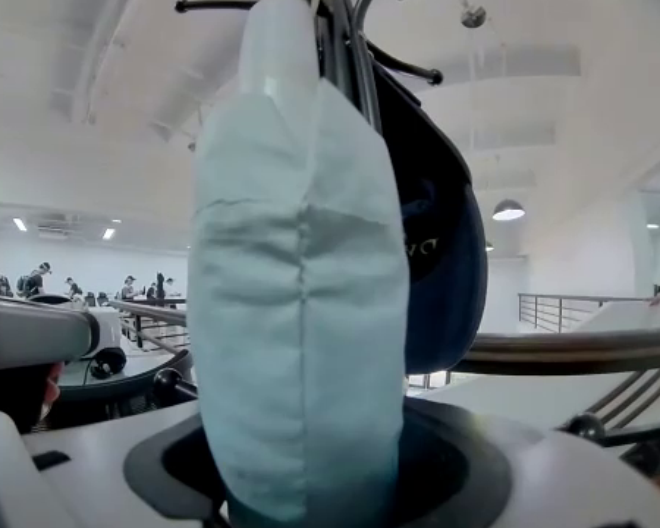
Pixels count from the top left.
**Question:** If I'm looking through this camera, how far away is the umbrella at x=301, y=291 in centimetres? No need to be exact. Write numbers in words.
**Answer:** Seven centimetres.

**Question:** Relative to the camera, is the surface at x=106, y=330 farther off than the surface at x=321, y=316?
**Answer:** Yep.

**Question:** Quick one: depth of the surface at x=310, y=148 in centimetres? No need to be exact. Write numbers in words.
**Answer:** Eight centimetres.

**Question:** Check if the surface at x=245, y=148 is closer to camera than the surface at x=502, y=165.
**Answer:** Yep.

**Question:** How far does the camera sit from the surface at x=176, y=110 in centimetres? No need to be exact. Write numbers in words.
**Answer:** Two hundred thirty-three centimetres.

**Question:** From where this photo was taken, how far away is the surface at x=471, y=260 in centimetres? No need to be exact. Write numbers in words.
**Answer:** Thirteen centimetres.

